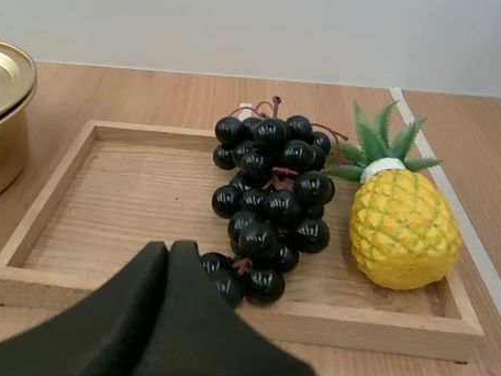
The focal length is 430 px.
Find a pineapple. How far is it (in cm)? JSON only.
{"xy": [405, 238], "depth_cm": 21.8}
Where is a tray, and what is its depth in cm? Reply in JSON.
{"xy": [130, 186], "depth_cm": 31.5}
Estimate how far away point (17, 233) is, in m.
0.253
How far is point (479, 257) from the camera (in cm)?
28.2
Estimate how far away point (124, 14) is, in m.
0.456
